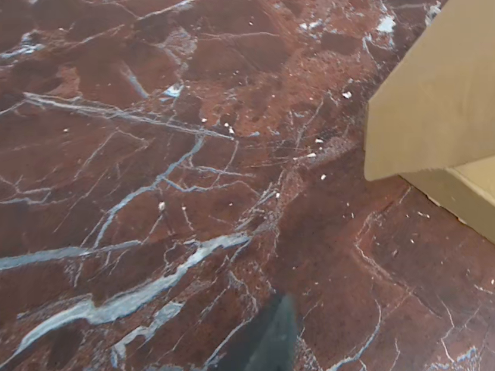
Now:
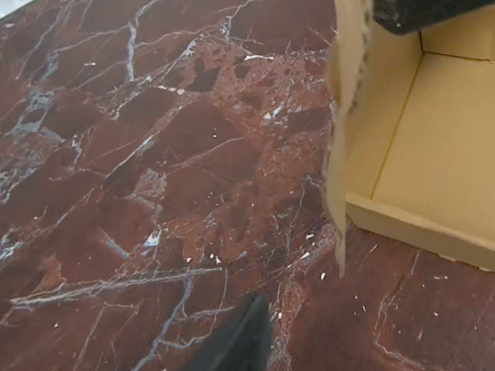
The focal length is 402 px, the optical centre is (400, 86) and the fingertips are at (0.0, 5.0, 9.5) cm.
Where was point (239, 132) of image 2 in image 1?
[274, 29]
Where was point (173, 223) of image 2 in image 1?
[195, 84]
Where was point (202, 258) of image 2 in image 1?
[216, 123]
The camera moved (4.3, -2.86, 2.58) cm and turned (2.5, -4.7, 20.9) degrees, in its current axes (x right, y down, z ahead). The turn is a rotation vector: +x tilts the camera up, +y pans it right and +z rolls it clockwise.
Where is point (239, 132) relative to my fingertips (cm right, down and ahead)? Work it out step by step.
In image 1: (274, 29)
Lens distortion: small
With the camera's turn undone = (274, 29) rotated by (-2.5, 4.7, -20.9) degrees = (301, 89)
Shift in x = 301 - 239 = 62 px
Pixels from centre = 301 - 400 = -99 px
Depth = (focal length * move right - pixels from centre * move ahead) / shift = (402 * 4.3 - (-99) * 2.58) / 62 = (1728.6 - (-255.42)) / 62 = 1984.02 / 62 = 32.0 cm
Right of the camera: about -12.8 cm
Down from the camera: about 3.4 cm
From the fingertips = (right, down, depth) - fingertips = (-12.8, 3.4, 32.0) - (0.0, 5.0, 9.5) = (-12.8, -1.6, 22.5) cm
Between the fingers? no
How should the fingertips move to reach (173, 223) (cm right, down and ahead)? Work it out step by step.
In image 1: (195, 84)
Lens distortion: small
With the camera's turn undone = (195, 84) rotated by (-2.5, 4.7, -20.9) degrees = (249, 166)
Shift in x = 249 - 173 = 76 px
Pixels from centre = 249 - 400 = -151 px
Depth = (focal length * move right - pixels from centre * move ahead) / shift = (402 * 4.3 - (-151) * 2.58) / 76 = (1728.6 - (-389.58)) / 76 = 2118.18 / 76 = 27.9 cm
Right of the camera: about -15.8 cm
Down from the camera: about 8.9 cm
From the fingertips = (right, down, depth) - fingertips = (-15.8, 8.9, 27.9) - (0.0, 5.0, 9.5) = (-15.8, 3.9, 18.4) cm
Between the fingers? no
